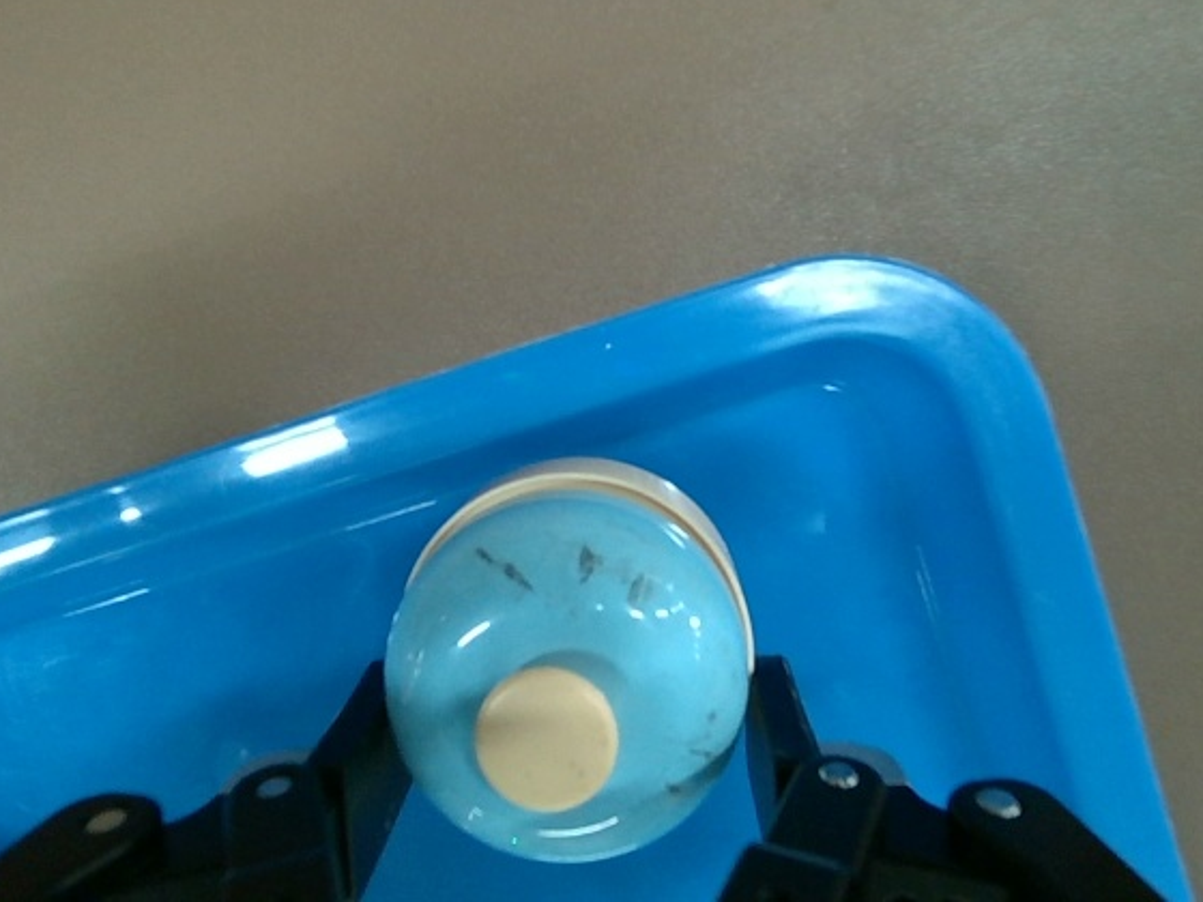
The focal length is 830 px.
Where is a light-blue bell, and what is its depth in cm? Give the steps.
Location: (572, 660)
Edge pixels: (385, 661), (752, 661)
Size in the image = 752 - 385 = 367 px
Actual size ≈ 5.5 cm
Depth = focal length · actual size / size in the image = 830 · 5.5 / 367 = 12.4 cm
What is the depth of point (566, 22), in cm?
17.7
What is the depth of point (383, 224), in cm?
18.2
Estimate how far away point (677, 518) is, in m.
0.132
